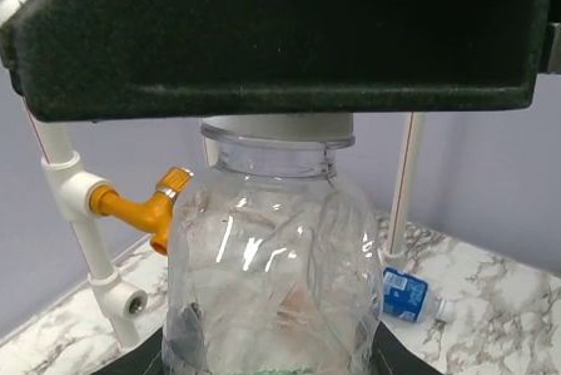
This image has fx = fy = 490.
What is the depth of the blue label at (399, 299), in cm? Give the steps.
Physical size: about 6.4 cm
Opposite edges: (394, 315), (408, 274)
Size in pixels = sqrt((408 - 394)^2 + (315 - 274)^2) = 43 px
Distance = focal length * physical size / size in pixels = 490 * 6.4 / 43 = 72.9 cm
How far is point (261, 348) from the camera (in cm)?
9.3
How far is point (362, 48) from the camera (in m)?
0.077
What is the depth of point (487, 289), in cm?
79.0
